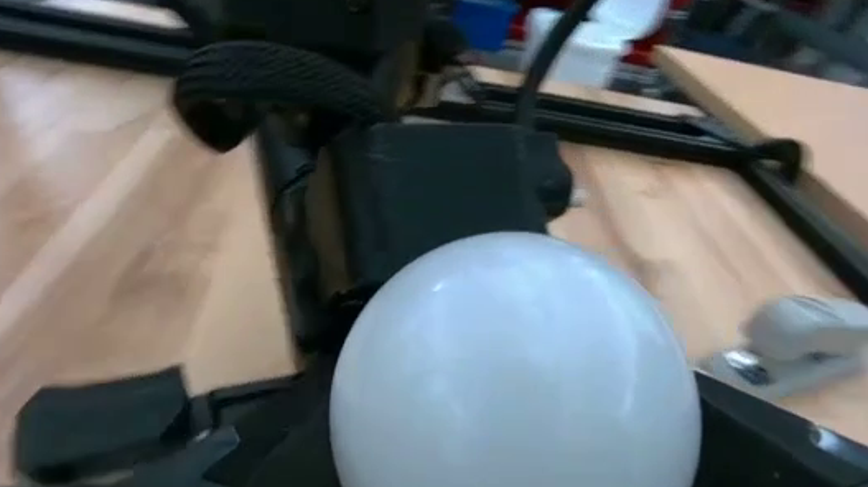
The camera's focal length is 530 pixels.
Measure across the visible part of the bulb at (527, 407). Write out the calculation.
True size ≈ 5.4 cm
Edges: (331, 407), (697, 407)
Size in pixels = 697 - 331 = 366 px
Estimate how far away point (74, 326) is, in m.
0.222
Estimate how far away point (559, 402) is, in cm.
7.0
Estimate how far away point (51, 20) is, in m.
0.419
